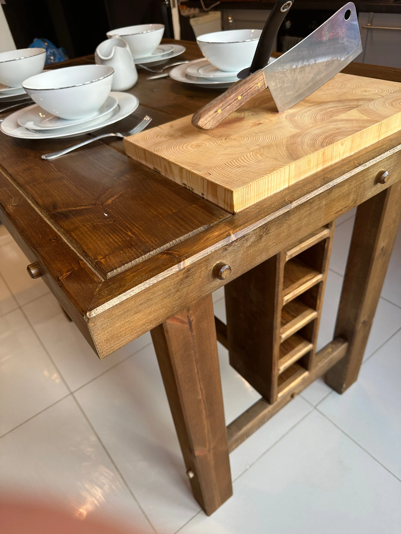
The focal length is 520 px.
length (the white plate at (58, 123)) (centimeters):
17.7
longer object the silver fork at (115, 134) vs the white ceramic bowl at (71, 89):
silver fork
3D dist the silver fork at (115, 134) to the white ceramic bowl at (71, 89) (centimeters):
10.0
